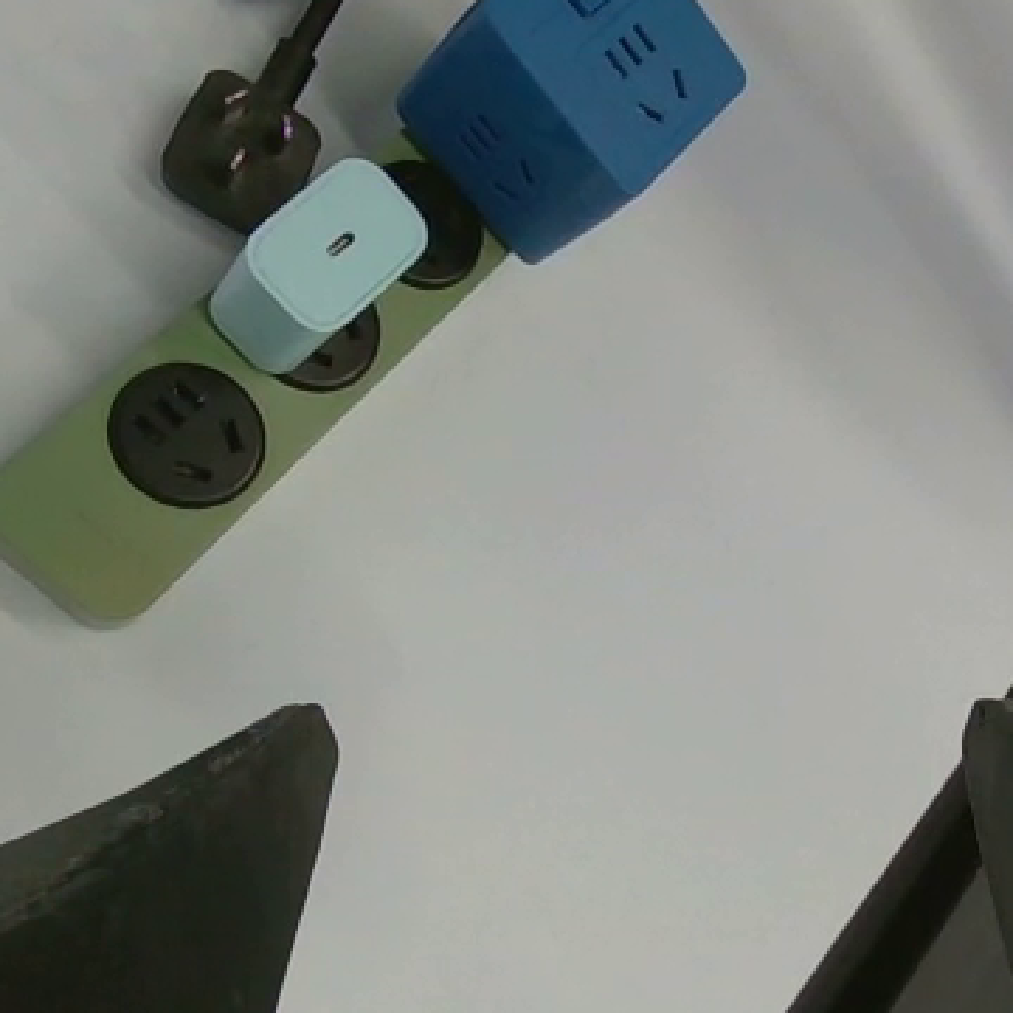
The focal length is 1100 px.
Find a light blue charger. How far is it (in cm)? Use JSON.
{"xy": [313, 268], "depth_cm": 25.1}
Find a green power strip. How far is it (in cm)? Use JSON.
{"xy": [68, 521], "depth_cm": 26.0}
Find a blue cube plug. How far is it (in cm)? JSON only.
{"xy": [581, 74], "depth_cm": 27.2}
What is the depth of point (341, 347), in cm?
29.6
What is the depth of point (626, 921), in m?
0.36
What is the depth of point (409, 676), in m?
0.33
